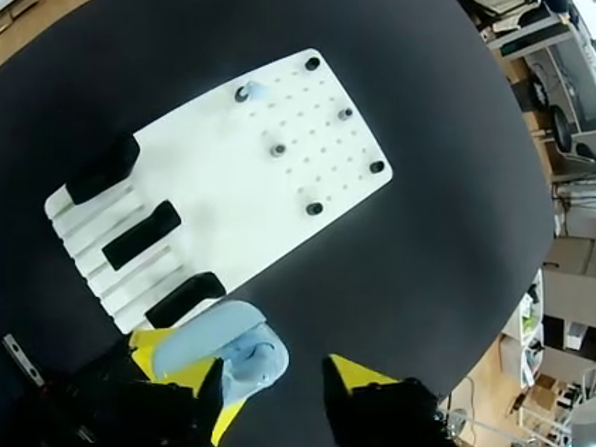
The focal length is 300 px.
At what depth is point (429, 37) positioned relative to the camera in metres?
0.340

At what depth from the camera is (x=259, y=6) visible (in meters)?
0.259

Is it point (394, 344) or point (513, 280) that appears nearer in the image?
point (394, 344)

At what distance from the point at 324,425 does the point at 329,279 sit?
0.563 ft

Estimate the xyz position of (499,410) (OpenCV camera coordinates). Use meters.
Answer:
(1.492, 1.302, 1.480)

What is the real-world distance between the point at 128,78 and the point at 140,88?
1.8 centimetres

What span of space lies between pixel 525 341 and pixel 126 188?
1.918m

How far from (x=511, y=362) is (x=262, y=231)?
188.7 cm

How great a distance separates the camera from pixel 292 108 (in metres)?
0.263

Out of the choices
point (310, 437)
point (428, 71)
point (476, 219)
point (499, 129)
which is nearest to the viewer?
point (310, 437)

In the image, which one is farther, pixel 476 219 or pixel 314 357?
pixel 476 219

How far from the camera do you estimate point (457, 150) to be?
0.345 metres

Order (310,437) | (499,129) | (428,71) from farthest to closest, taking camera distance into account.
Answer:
(499,129), (428,71), (310,437)

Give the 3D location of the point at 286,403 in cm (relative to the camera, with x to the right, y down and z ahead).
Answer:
(-1.0, 18.3, 26.5)

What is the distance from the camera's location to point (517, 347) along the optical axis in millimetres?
1264

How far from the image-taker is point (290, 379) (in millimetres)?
267

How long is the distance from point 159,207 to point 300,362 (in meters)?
0.195

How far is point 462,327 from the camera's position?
349 mm

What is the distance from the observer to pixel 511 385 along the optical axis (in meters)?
1.514

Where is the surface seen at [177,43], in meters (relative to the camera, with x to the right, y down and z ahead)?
(-0.111, -0.176, 0.232)

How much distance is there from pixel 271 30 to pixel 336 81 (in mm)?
87

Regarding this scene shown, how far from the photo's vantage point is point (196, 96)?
0.783 ft

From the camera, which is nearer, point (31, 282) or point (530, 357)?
point (31, 282)
